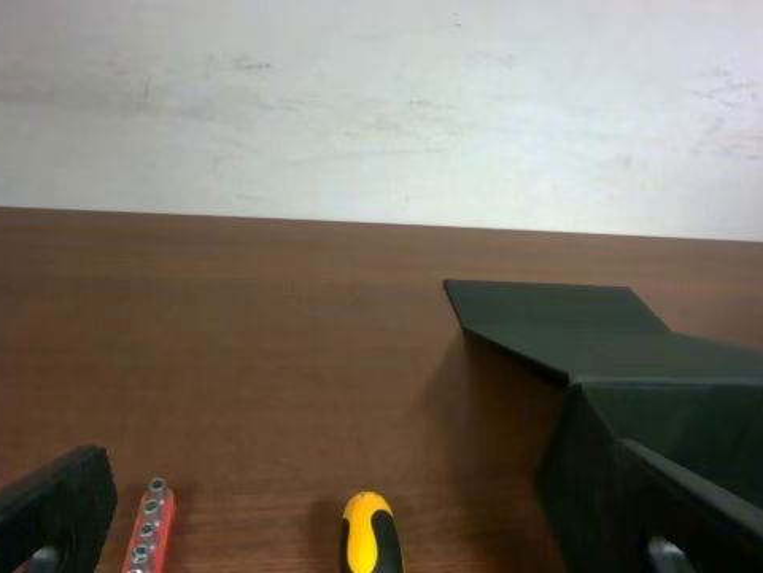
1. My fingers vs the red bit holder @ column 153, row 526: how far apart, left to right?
4.0in to the left.
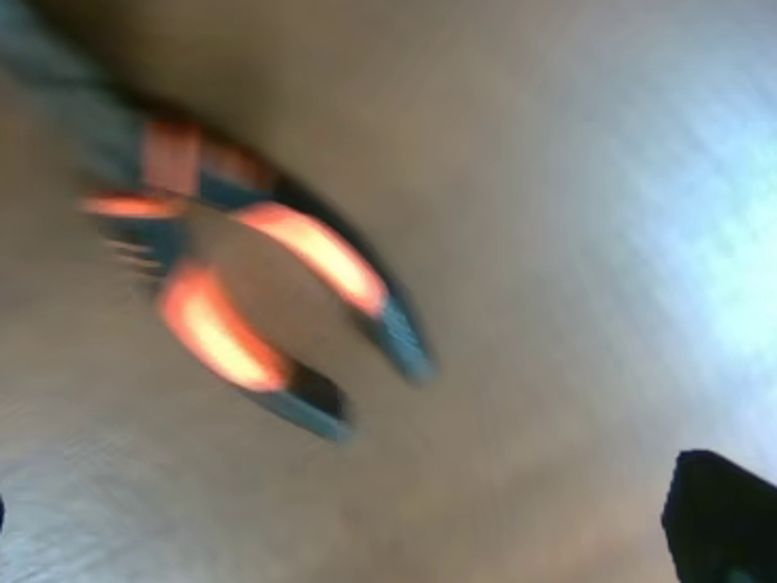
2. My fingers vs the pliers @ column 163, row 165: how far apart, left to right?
1.6in to the left.
